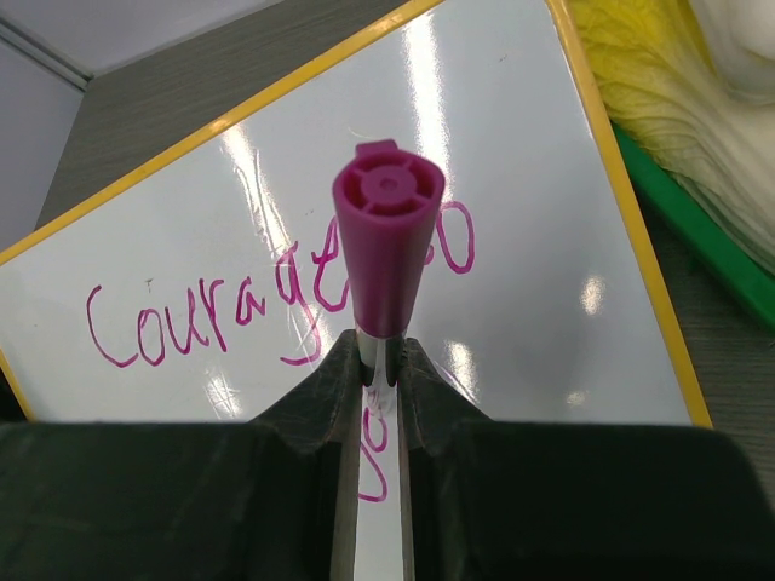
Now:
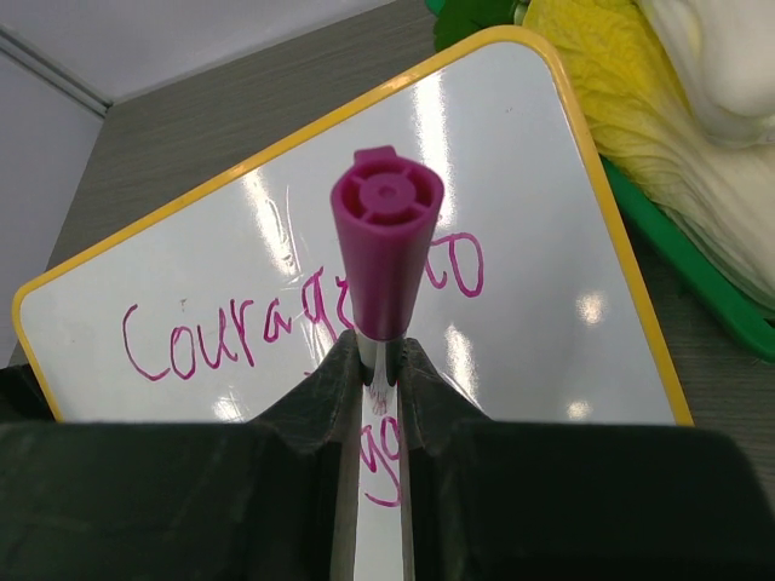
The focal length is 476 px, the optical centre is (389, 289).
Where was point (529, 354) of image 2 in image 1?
[526, 337]
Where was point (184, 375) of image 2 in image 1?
[153, 361]
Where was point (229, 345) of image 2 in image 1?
[199, 329]
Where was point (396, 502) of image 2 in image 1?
[383, 498]
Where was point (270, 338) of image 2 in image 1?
[243, 320]
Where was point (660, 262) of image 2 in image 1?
[669, 236]
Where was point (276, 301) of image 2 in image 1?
[248, 281]
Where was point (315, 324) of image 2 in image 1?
[291, 306]
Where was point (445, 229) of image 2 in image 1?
hidden
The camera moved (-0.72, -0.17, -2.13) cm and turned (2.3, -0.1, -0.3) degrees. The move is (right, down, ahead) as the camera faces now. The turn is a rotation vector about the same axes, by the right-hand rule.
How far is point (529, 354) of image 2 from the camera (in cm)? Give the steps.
Match in image 1: (526, 337)
Lens distortion: small
With the camera's turn undone = (526, 337) rotated by (-2.3, 0.1, 0.3) degrees = (527, 357)
Parallax in y = 357 - 354 = 3 px, too small to triangulate
Depth by eye ≈ 19.6 cm
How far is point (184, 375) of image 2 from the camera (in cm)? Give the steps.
Match in image 1: (153, 361)
Lens distortion: small
With the camera's turn undone = (153, 361) rotated by (-2.3, 0.1, 0.3) degrees = (152, 379)
Parallax in x = 152 - 184 = -32 px
Pixels from centre = 152 - 389 = -237 px
Depth = (focal length · move right - pixels from centre · move ahead) / parallax = (476 · (-0.72) - (-237) · (-2.13)) / (-32) = (-342.72 - 504.81) / (-32) = -847.53 / (-32) = 26.5 cm
